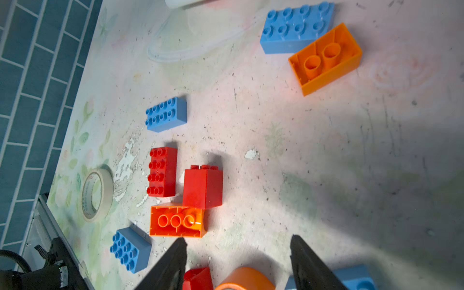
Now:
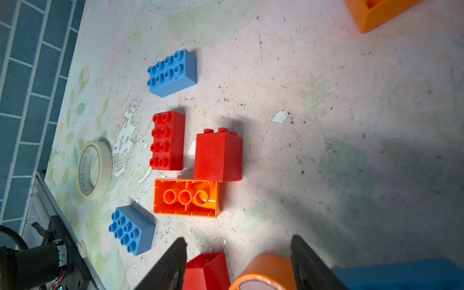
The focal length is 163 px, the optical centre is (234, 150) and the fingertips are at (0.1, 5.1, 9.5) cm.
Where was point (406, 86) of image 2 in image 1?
[334, 136]
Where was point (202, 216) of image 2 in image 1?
[190, 236]
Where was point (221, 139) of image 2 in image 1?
[204, 175]
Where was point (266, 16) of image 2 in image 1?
[239, 74]
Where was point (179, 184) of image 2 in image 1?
[171, 209]
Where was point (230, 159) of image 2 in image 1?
[212, 189]
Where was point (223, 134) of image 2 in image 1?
[205, 171]
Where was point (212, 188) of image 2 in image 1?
[198, 213]
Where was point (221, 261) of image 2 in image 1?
[206, 275]
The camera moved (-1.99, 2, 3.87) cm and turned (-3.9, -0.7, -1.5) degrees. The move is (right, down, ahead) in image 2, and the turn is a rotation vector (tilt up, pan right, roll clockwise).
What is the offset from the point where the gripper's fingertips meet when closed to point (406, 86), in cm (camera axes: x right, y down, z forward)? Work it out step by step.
In image 1: (334, 136)
Lens distortion: small
With the camera's turn undone = (334, 136) rotated by (3.9, 0.7, 1.5) degrees = (338, 127)
Parallax in x = 338 - 406 = -68 px
Pixels from centre = 338 - 234 = 104 px
Depth = (focal length · move right - pixels from centre · move ahead) / parallax = (163 · (-1.99) - 104 · 3.87) / (-68) = (-324.37 - 402.48) / (-68) = -726.85 / (-68) = 10.7 cm
Right of the camera ≈ 11.3 cm
Down from the camera ≈ -4.0 cm
From the fingertips = (right, down, depth) - fingertips = (11.3, -4.0, 10.7) - (0.1, 5.1, 9.5) = (11.2, -9.1, 1.2) cm
Between the fingers? no
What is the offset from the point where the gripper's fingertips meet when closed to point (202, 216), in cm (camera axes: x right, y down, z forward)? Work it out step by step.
In image 1: (190, 236)
Lens distortion: small
With the camera's turn undone = (190, 236) rotated by (3.9, 0.7, 1.5) degrees = (191, 221)
Parallax in x = 191 - 202 = -11 px
Pixels from centre = 191 - 234 = -43 px
Depth = (focal length · move right - pixels from centre · move ahead) / parallax = (163 · (-1.99) - (-43) · 3.87) / (-11) = (-324.37 - (-166.41)) / (-11) = -157.96 / (-11) = 14.4 cm
Right of the camera ≈ -2.8 cm
Down from the camera ≈ 5.5 cm
From the fingertips = (right, down, depth) - fingertips = (-2.8, 5.5, 14.4) - (0.1, 5.1, 9.5) = (-2.9, 0.4, 4.9) cm
Between the fingers? no
